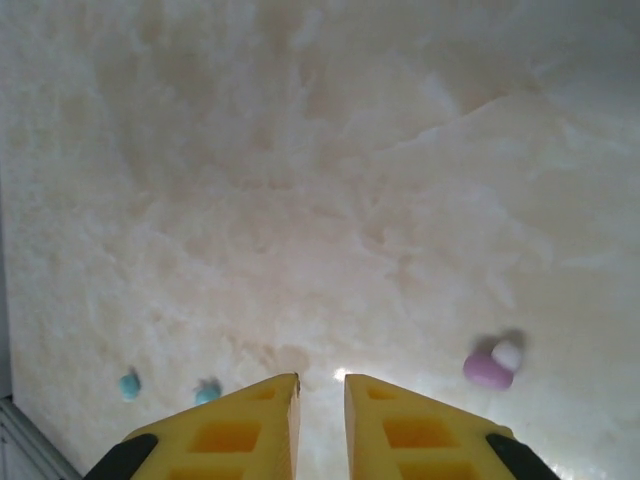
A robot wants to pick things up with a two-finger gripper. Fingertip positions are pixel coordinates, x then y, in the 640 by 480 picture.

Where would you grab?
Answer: [[451, 334], [541, 389]]

